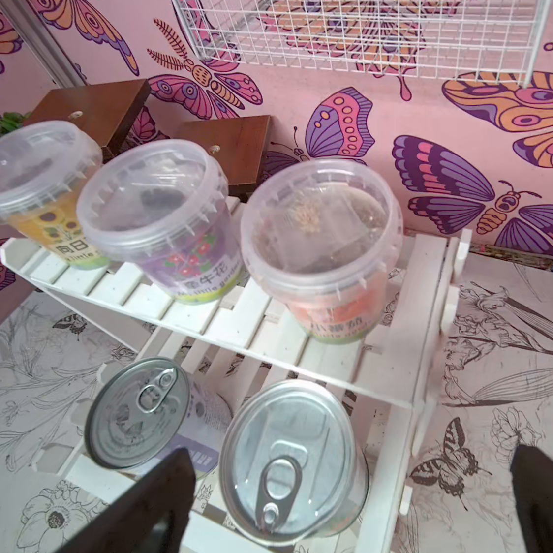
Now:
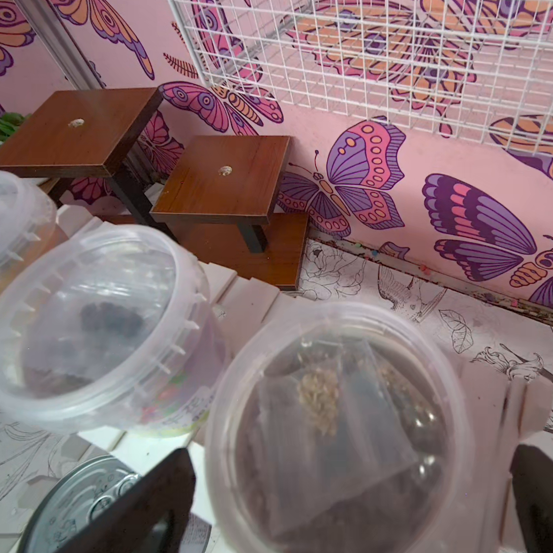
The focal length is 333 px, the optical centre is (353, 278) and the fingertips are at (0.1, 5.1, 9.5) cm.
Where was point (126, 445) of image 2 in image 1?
[172, 313]
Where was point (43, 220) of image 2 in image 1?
[94, 152]
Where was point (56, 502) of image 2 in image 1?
[109, 396]
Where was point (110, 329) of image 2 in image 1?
[163, 203]
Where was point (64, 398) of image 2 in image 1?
[139, 229]
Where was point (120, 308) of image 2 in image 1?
[167, 190]
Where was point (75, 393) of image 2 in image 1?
[146, 226]
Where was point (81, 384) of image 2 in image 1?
[150, 222]
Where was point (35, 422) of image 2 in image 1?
[119, 251]
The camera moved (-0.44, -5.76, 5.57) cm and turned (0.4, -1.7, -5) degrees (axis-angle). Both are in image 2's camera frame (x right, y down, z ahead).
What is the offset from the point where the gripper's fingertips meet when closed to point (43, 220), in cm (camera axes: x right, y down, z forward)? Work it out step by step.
Match in image 1: (94, 152)
Lens distortion: small, but non-square pixels can throw off triangulation
Estimated depth ~ 14.7 cm
Right of the camera ~ -13.8 cm
Down from the camera ~ -2.4 cm
From the fingertips = (right, down, depth) - fingertips = (-13.8, -2.4, 14.7) - (0.1, 5.1, 9.5) = (-13.9, -7.5, 5.2) cm
Would closing now pinch that exact spot? no
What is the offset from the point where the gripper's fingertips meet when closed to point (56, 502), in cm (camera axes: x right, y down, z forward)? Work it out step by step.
Match in image 1: (109, 396)
Lens distortion: small
Corrected for the turn = (109, 396) rotated by (-0.4, 1.7, 5) degrees = (114, 375)
Parallax in y = 375 - 502 = -127 px
Pixels from centre = 375 - 278 = 97 px
Depth = (focal length * move down - pixels from centre * move ahead) / parallax = (333 * (-5.76) - 97 * 5.57) / (-127) = (-1918.08 - 540.29) / (-127) = -2458.37 / (-127) = 19.4 cm
Right of the camera ~ -17.4 cm
Down from the camera ~ 12.2 cm
From the fingertips = (right, down, depth) - fingertips = (-17.4, 12.2, 19.4) - (0.1, 5.1, 9.5) = (-17.5, 7.1, 9.9) cm
Would closing now pinch that exact spot? no
